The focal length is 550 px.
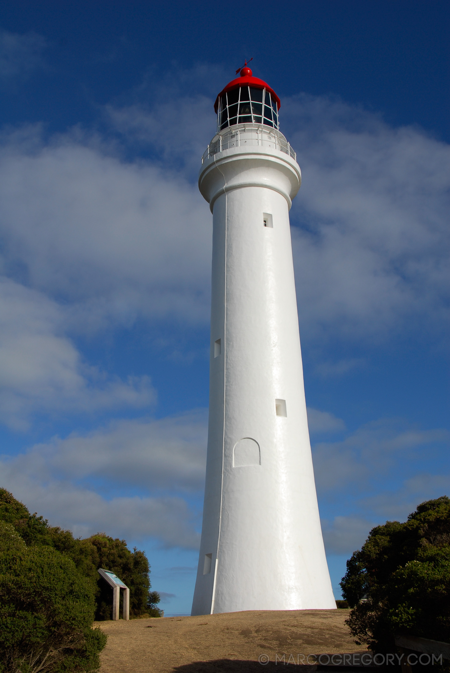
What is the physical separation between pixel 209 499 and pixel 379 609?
12.2 meters

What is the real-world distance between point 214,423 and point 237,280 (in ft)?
19.8

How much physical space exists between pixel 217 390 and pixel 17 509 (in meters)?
8.40

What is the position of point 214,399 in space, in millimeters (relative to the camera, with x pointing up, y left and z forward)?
(-2515, 434, 22172)

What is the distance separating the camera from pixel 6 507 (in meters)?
18.5

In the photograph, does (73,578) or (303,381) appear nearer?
(73,578)

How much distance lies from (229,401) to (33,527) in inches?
323

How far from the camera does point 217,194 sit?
25.4 m

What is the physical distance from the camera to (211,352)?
2342cm

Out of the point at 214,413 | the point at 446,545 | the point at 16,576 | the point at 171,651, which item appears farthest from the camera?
the point at 214,413

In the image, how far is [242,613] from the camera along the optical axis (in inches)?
673

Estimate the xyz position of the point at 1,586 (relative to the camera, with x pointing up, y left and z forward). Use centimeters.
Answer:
(-384, 344, 850)

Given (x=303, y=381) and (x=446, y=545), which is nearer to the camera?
(x=446, y=545)

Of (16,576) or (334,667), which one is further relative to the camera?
(334,667)

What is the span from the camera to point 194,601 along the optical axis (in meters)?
20.0

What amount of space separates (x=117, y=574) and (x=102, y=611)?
2450 mm

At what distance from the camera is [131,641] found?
44.0 ft

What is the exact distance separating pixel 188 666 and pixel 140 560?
14459 mm

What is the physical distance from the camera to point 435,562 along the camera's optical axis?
9.04m

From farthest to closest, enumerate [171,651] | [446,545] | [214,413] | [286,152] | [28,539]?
[286,152], [214,413], [28,539], [171,651], [446,545]

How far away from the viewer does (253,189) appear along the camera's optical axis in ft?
80.9

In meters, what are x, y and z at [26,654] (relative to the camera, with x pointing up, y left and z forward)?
(-4.89, 3.06, 8.51)

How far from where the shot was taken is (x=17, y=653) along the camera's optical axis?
8.42m
